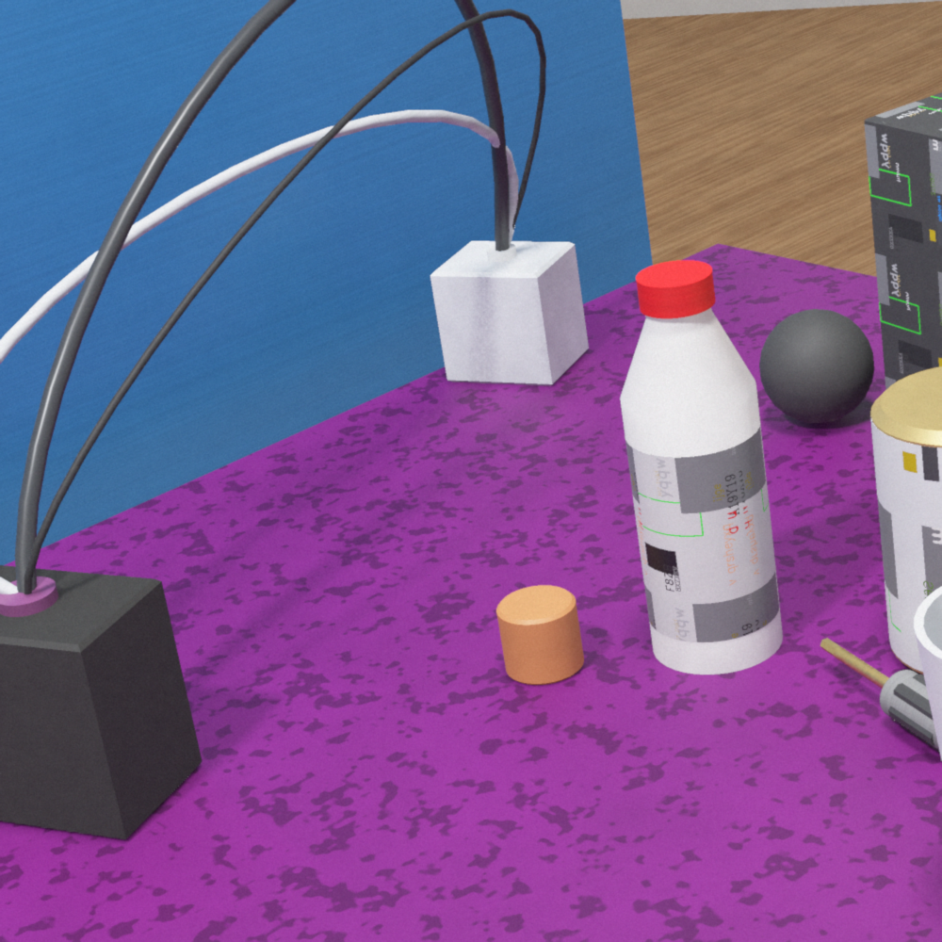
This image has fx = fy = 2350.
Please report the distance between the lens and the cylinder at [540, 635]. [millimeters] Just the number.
964
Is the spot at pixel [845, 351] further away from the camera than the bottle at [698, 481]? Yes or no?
yes
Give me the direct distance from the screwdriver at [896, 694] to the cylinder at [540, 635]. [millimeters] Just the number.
152
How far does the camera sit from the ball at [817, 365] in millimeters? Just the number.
1141
